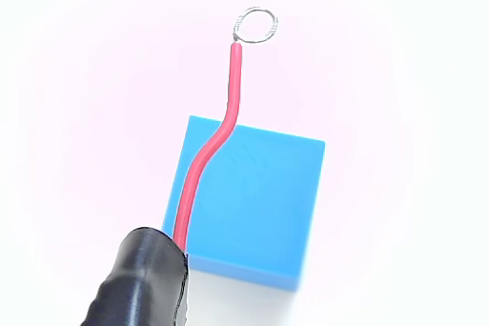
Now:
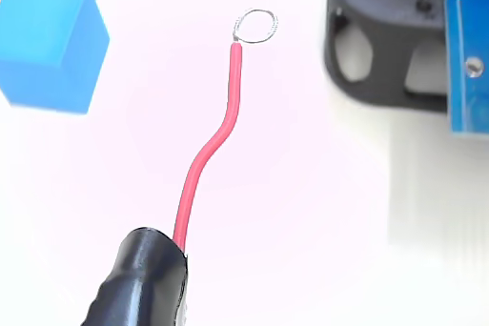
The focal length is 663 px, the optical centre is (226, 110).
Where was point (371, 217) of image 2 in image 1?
out of view
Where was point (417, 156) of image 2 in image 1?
out of view
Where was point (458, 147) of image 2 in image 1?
out of view
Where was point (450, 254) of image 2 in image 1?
out of view
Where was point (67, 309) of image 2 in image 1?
out of view
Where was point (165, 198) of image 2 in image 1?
out of view
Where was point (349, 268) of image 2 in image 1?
out of view
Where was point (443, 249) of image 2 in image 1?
out of view
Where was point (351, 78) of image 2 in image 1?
out of view
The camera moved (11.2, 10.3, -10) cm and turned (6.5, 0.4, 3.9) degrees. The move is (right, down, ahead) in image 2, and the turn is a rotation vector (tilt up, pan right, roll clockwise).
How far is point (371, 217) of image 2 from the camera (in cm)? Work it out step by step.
In image 1: out of view, so can't triangulate
Depth by eye ≈ 30.1 cm
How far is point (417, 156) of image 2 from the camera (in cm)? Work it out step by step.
In image 1: out of view, so can't triangulate
Depth by eye ≈ 31.2 cm
